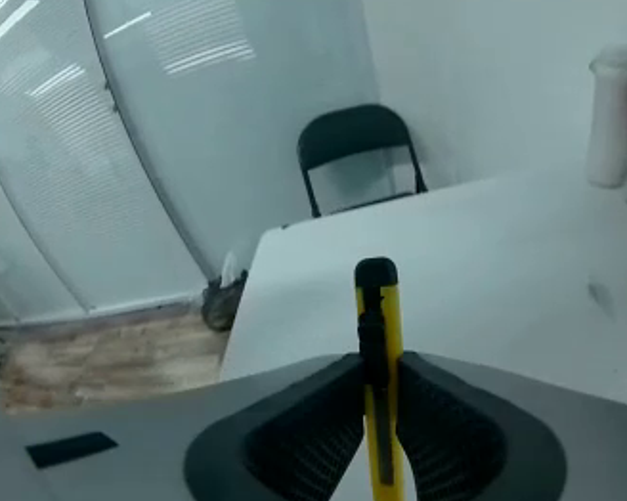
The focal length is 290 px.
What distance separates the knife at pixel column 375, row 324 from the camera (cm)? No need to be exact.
11 cm, roughly.
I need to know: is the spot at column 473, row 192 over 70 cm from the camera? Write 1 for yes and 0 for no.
0
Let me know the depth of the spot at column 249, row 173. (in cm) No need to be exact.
About 131 cm from the camera.
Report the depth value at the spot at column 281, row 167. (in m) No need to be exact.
Depth: 1.28 m.
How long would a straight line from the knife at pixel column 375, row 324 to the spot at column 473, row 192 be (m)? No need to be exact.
Approximately 0.37 m.
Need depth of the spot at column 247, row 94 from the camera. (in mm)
Around 1098 mm.
